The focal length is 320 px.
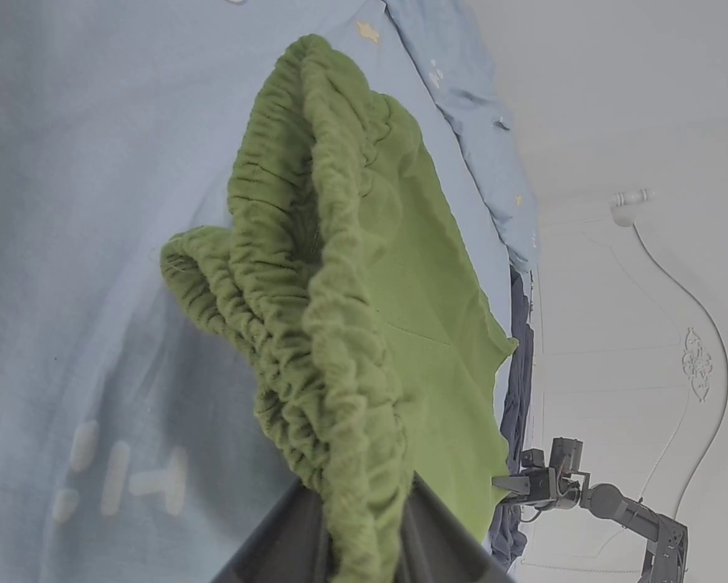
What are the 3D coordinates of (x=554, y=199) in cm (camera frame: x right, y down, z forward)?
(84.1, -40.7, 127.2)

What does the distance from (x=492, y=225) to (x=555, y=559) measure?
0.948 meters

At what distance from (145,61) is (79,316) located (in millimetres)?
105

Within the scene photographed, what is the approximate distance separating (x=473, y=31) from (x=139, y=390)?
2.633 feet

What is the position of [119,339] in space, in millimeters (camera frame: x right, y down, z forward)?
(-79, 15, 88)

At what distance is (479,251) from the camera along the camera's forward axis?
524 millimetres

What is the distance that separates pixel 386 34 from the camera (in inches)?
12.88

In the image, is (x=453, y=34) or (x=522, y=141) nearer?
(x=453, y=34)

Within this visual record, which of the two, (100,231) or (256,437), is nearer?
(100,231)

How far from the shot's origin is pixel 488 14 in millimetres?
1034

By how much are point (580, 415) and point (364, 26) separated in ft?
3.581

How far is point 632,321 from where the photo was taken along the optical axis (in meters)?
0.872

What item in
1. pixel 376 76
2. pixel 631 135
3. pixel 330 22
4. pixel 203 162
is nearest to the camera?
pixel 203 162

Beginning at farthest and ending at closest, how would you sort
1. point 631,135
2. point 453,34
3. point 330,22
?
1. point 631,135
2. point 453,34
3. point 330,22

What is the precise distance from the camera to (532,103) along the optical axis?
1.335 m

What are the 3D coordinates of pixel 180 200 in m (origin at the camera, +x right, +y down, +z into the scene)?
(-0.071, -0.036, 0.112)

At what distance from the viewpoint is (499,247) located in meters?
0.699

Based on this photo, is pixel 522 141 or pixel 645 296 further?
pixel 522 141

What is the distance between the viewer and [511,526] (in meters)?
0.548

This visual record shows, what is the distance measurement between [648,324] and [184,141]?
1247 millimetres

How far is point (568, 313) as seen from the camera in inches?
40.11

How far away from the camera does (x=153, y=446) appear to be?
0.091 meters

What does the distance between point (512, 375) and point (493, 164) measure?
1.441 ft
